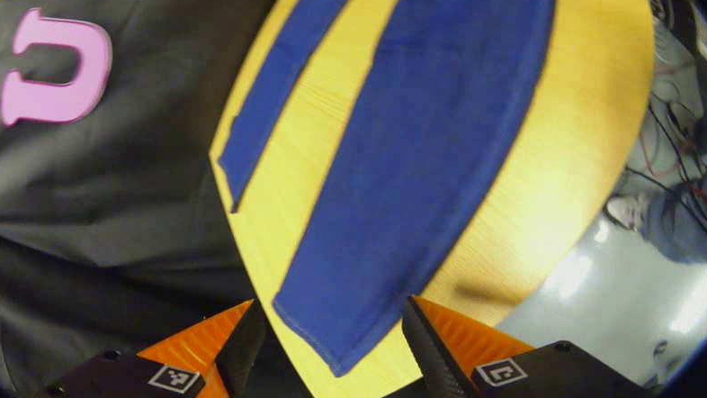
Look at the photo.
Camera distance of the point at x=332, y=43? 32.0 cm.
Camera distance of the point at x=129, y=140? 50.3 cm.
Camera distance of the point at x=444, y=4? 19.4 cm.
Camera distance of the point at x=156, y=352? 7.6 cm.
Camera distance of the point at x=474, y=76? 17.7 cm.
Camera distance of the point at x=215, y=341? 9.6 cm.
